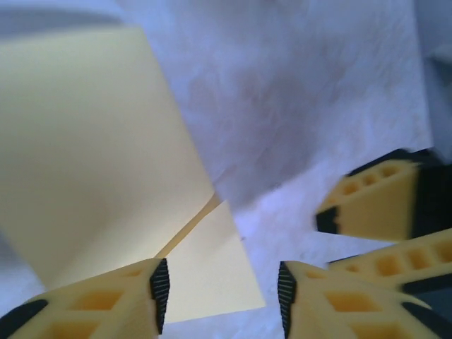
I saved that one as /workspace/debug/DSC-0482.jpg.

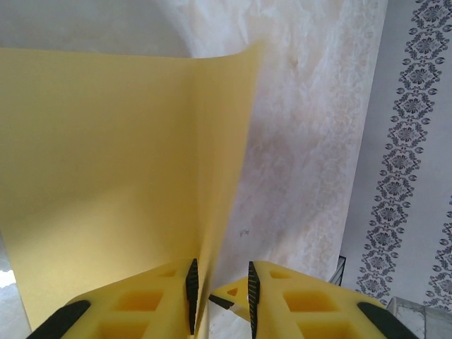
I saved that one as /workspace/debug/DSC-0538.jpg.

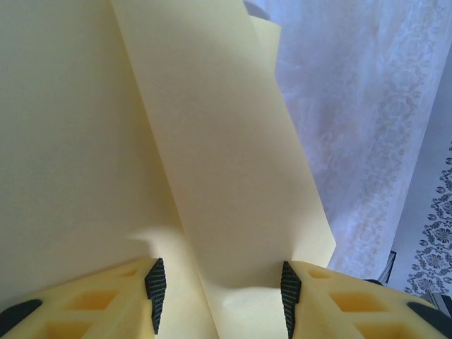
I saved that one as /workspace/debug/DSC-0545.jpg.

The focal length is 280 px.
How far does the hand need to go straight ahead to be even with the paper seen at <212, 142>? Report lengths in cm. 1.7
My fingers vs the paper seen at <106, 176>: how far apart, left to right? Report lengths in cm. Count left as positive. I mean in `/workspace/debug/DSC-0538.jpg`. 5.0
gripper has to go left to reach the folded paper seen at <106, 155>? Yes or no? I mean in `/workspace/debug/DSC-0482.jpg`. Yes
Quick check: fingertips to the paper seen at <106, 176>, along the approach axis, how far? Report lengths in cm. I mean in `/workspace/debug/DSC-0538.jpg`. 3.5
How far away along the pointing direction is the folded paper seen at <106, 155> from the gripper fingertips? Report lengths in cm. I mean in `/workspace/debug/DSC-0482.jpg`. 5.8
